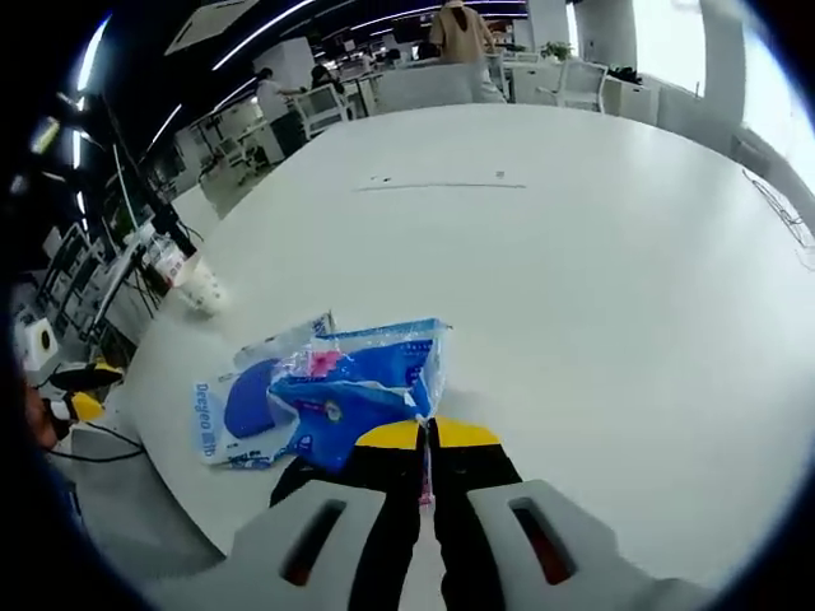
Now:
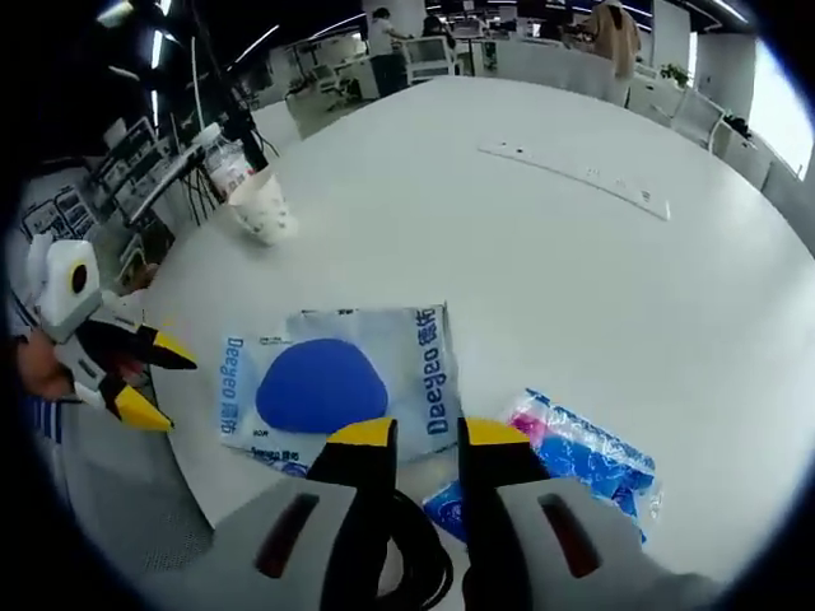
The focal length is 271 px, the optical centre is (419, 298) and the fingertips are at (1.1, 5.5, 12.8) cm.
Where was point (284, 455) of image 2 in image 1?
[251, 454]
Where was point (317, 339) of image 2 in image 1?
[256, 363]
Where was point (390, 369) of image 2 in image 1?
[304, 367]
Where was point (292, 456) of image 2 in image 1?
[256, 453]
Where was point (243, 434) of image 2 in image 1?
[221, 451]
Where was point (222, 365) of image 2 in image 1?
[196, 406]
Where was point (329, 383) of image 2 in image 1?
[269, 390]
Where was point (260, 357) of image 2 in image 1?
[221, 391]
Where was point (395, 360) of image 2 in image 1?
[306, 360]
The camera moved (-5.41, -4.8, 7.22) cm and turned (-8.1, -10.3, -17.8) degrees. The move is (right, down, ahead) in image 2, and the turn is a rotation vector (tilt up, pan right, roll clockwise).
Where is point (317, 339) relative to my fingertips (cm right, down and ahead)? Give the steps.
In image 1: (256, 363)
Lens distortion: noticeable, but triangulation still works here
Corrected for the turn = (256, 363) rotated by (8.1, 10.3, 17.8) degrees = (312, 280)
Disparity in y = 280 - 339 = -59 px
Pixels from centre = 280 - 298 = -18 px
Depth = (focal length × move down - pixels from centre × move ahead) / disparity = (271 × (-4.8) - (-18) × 7.22) / (-59) = (-1300.8 - (-129.96)) / (-59) = -1170.84 / (-59) = 19.8 cm
Right of the camera ≈ -8.0 cm
Down from the camera ≈ 3.2 cm
From the fingertips = (right, down, depth) - fingertips = (-8.0, 3.2, 19.8) - (1.1, 5.5, 12.8) = (-9.1, -2.3, 7.0) cm
Between the fingers? no
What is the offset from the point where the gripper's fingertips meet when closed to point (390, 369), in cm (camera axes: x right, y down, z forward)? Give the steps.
In image 1: (304, 367)
Lens distortion: small
Corrected for the turn = (304, 367) rotated by (8.1, 10.3, 17.8) degrees = (350, 297)
Disparity in y = 297 - 369 = -72 px
Pixels from centre = 297 - 298 = -1 px
Depth = (focal length × move down - pixels from centre × move ahead) / disparity = (271 × (-4.8) - (-1) × 7.22) / (-72) = (-1300.8 - (-7.22)) / (-72) = -1293.58 / (-72) = 18.0 cm
Right of the camera = (x - centre x) × depth / focal length = (390 - 419) × 18.0 / 271 = -1.9 cm
Down from the camera = (y - centre y) × depth / focal length = (369 - 298) × 18.0 / 271 = 4.7 cm
From the fingertips = (right, down, depth) - fingertips = (-1.9, 4.7, 18.0) - (1.1, 5.5, 12.8) = (-3.0, -0.8, 5.2) cm
Between the fingers? no
